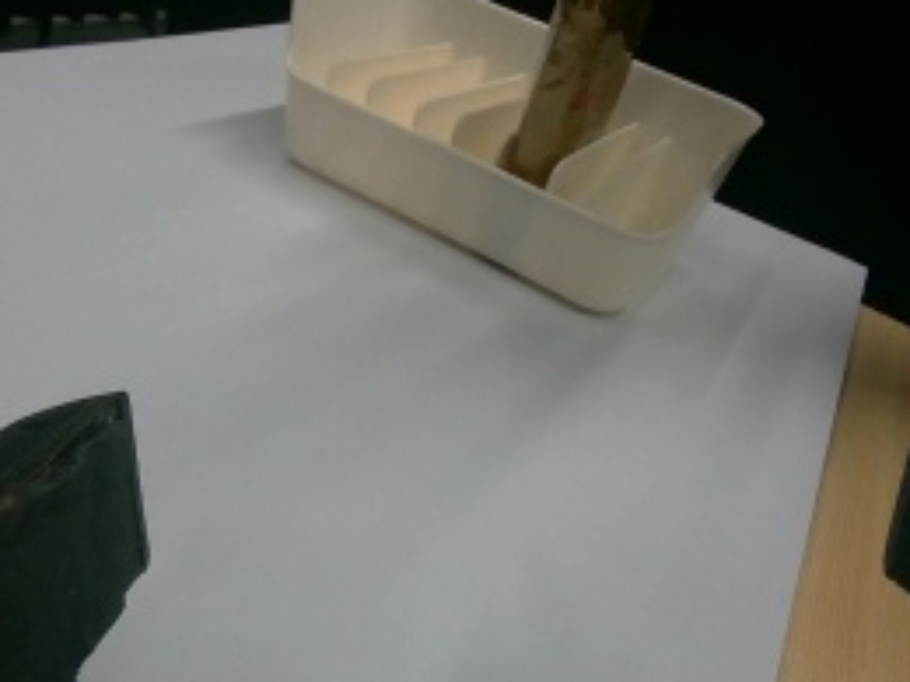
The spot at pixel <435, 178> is 0.034 metres above the table.
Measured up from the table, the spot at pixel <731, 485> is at 0.000 metres.
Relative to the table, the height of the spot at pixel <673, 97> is 0.084 metres.
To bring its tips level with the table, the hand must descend 0.105 metres.
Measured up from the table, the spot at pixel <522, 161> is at 0.053 metres.
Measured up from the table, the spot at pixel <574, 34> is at 0.114 metres.
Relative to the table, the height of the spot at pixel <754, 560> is 0.000 metres.
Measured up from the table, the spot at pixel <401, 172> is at 0.029 metres.
